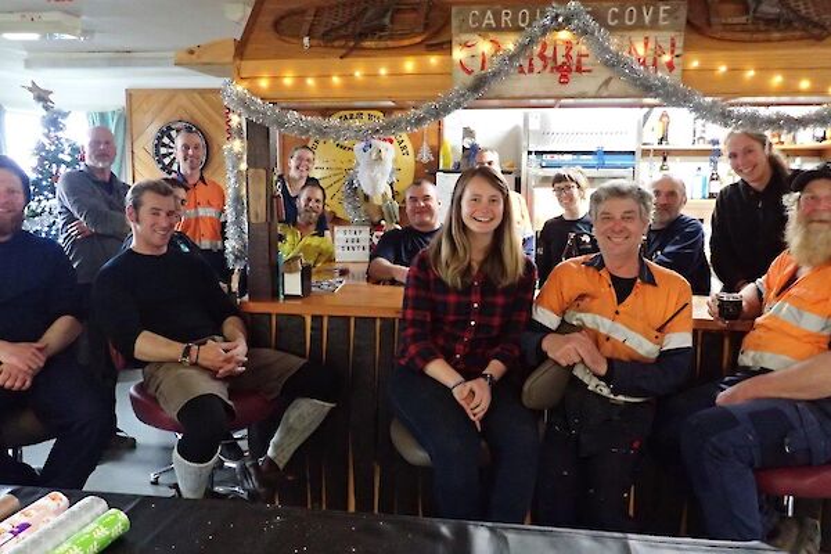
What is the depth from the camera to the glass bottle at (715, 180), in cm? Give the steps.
Edges: (716, 165), (712, 198)
Actual span parallel to the image plane ≈ 28.8 cm
Span in the image = √((716 − 712)² + (198 − 165)²) = 33 px
Focal length ≈ 680 px
Distance = focal length × actual span / span in the image = 680 × 28.8 / 33 = 593.5 cm
